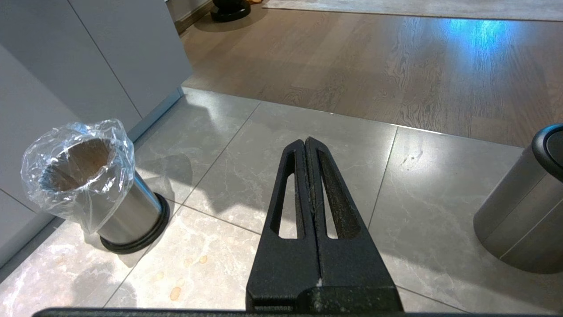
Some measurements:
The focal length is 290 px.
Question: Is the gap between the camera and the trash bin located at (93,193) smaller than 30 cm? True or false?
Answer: False.

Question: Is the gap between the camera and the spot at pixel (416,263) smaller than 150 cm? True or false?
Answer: True.

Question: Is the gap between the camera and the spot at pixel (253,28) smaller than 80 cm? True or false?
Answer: False.

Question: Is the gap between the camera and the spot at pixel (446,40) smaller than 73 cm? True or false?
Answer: False.

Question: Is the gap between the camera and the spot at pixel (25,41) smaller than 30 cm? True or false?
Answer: False.

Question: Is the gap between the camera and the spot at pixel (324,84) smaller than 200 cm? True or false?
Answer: True.

